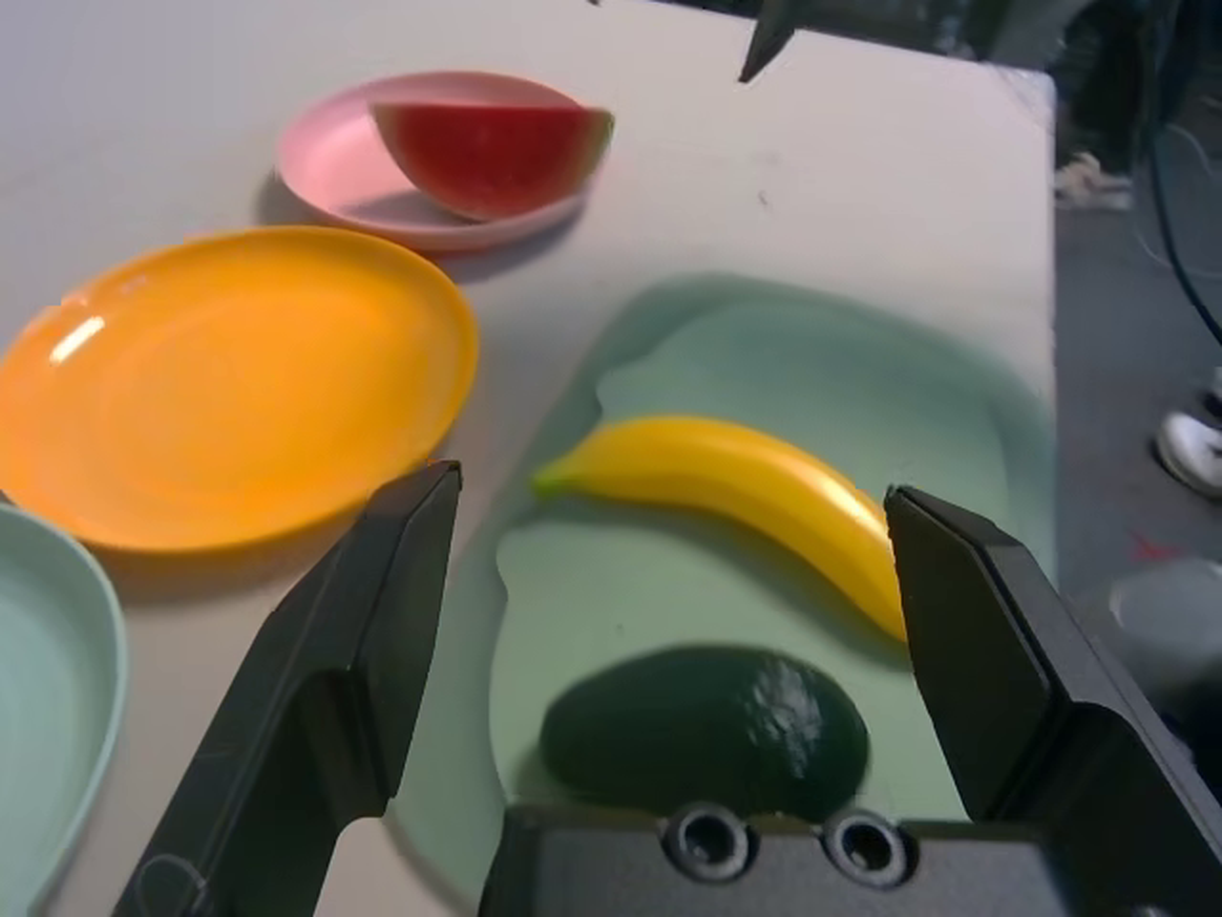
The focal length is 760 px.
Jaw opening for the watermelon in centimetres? 5.7 centimeters wide.
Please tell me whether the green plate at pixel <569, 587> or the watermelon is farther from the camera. The watermelon is deeper.
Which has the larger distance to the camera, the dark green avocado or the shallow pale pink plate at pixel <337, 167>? the shallow pale pink plate
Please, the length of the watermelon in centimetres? I'd say 11.1 centimeters.
